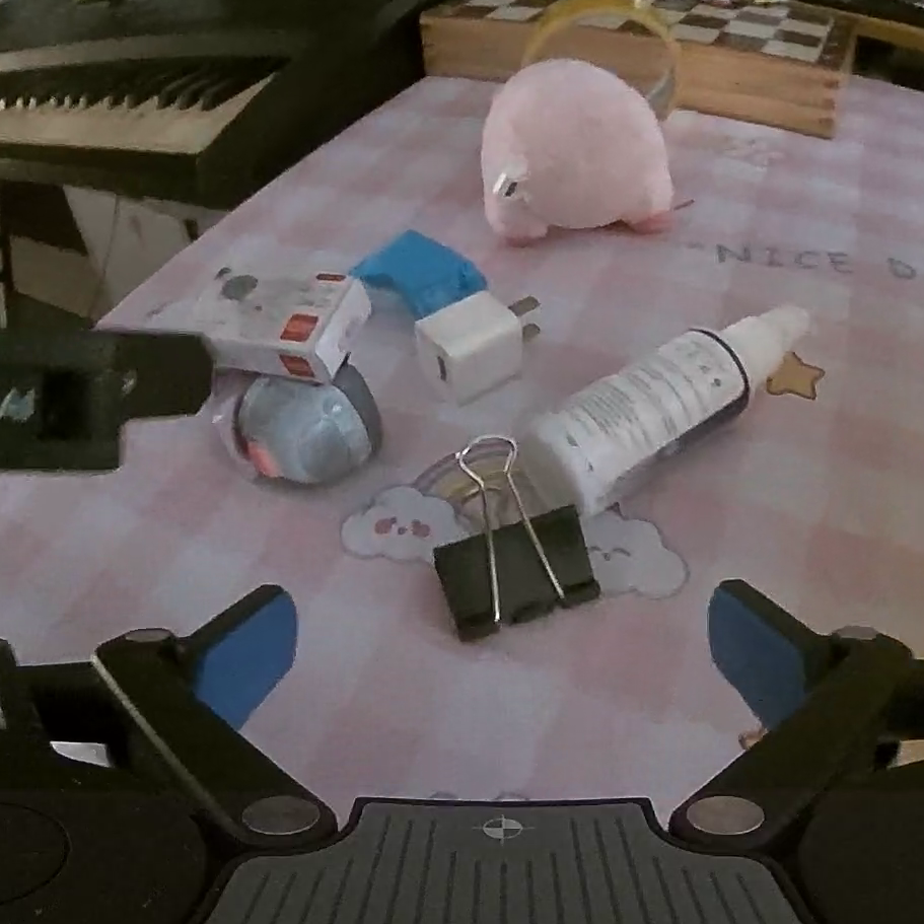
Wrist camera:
[request] If you covered the half of the photo that does show the part of the wooden chessboard box at [770, 65], which half would stay visible, right or left?
[reply] left
[request] If a marble started at the wooden chessboard box at [770, 65] and rolled straight toward the right edge of the photo, would it cross the photo's centre line?
[reply] no
[request] Viewed in portrait after an anticlockwise quarter-turn, does the black Yamaha keyboard at [190, 79] lie toward the bottom or top?
[reply] bottom
